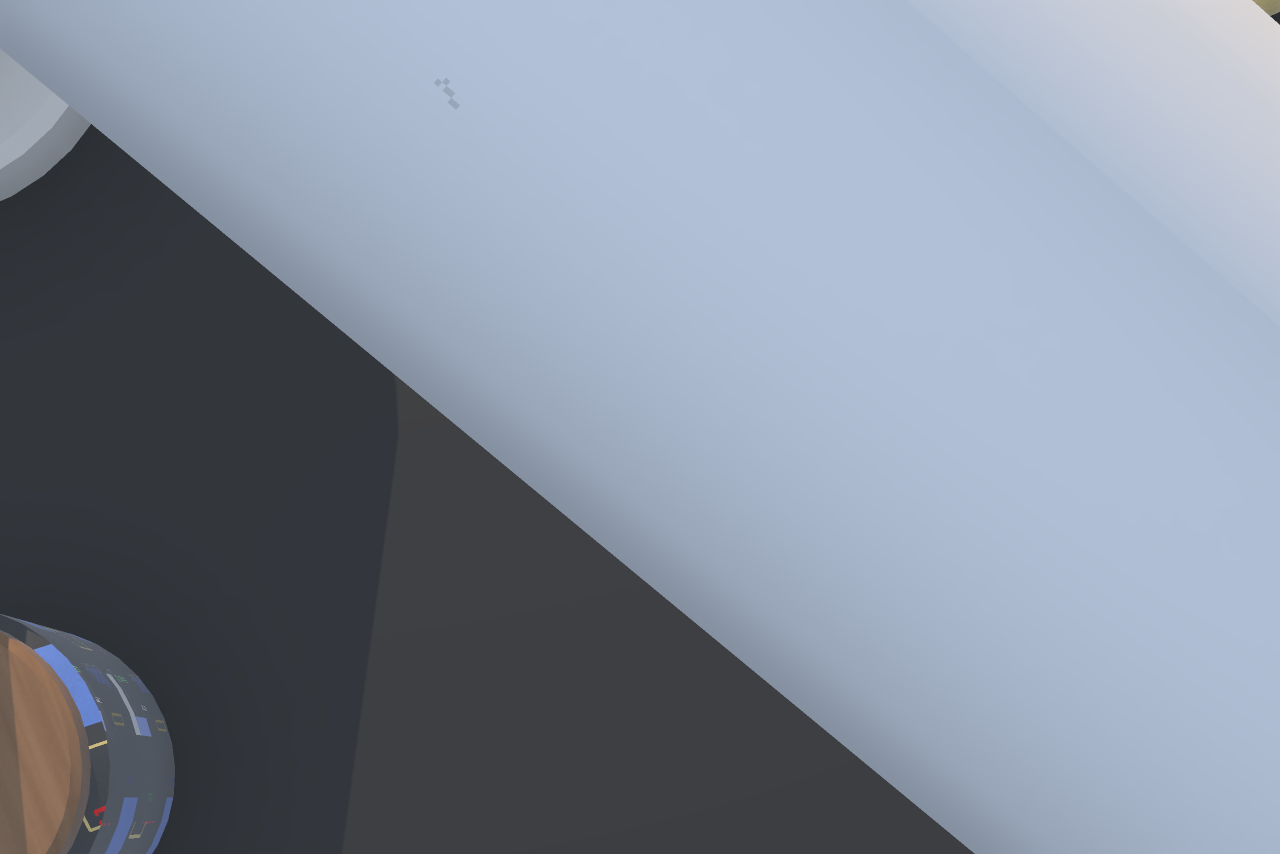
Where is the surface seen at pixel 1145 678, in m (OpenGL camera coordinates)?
(0.035, -0.017, -0.228)

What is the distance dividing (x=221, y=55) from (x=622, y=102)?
0.091ft

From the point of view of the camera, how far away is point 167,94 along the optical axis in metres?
0.23

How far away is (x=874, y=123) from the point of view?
219 millimetres

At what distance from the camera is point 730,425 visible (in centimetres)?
22.6

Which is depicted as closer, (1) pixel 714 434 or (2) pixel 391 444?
(1) pixel 714 434

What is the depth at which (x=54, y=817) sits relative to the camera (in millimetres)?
684

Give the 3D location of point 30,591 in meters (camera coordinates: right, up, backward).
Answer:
(-0.150, -0.040, -0.813)

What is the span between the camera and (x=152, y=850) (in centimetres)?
79.7

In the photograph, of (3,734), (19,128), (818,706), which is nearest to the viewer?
(818,706)

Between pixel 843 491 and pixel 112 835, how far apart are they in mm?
523

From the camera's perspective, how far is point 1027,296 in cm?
22.1

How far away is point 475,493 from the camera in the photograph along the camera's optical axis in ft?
2.67

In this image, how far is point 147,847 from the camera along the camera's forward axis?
785mm

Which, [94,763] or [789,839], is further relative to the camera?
[789,839]

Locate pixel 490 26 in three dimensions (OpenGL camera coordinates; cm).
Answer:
(-1.0, 2.6, -21.7)

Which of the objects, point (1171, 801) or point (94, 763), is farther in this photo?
point (94, 763)

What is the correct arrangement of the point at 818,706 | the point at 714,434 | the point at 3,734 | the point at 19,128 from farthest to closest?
the point at 19,128, the point at 3,734, the point at 818,706, the point at 714,434

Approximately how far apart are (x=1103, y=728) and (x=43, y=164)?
61.5 centimetres

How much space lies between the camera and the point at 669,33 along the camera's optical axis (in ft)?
0.71

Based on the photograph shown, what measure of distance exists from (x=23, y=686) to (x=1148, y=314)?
49.6cm

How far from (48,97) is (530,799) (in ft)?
0.68
